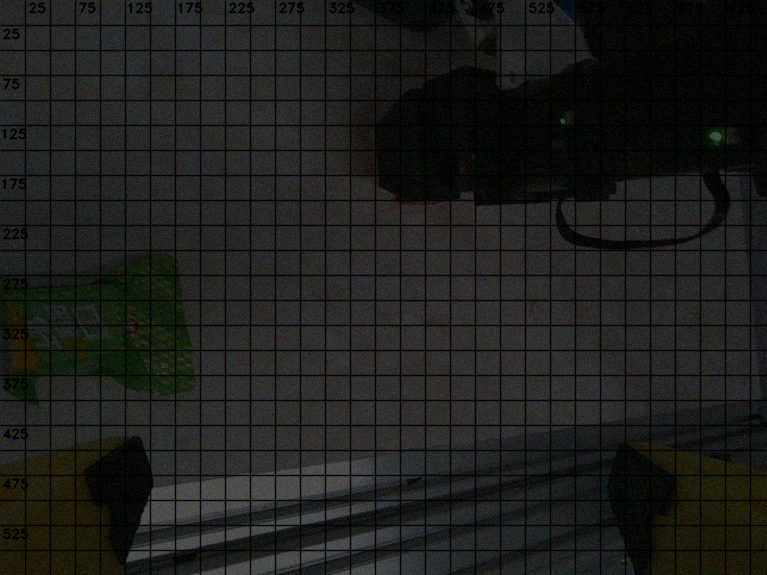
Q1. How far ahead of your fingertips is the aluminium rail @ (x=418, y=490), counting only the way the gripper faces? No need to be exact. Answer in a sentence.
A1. The gripper's remaining advance to be level with the aluminium rail @ (x=418, y=490) is 15 cm.

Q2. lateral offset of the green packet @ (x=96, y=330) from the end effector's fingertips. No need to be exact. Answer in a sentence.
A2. For the fingers to line up with the green packet @ (x=96, y=330), the hand should shift 12 cm to the left.

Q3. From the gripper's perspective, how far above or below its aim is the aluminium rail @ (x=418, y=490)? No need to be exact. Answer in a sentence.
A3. To bring the jaws onto the aluminium rail @ (x=418, y=490) vertically in the wrist view, the gripper should travel 18 cm down.

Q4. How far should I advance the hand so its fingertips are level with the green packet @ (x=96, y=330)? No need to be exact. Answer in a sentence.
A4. To be level with the green packet @ (x=96, y=330), the gripper must still advance 10 cm.

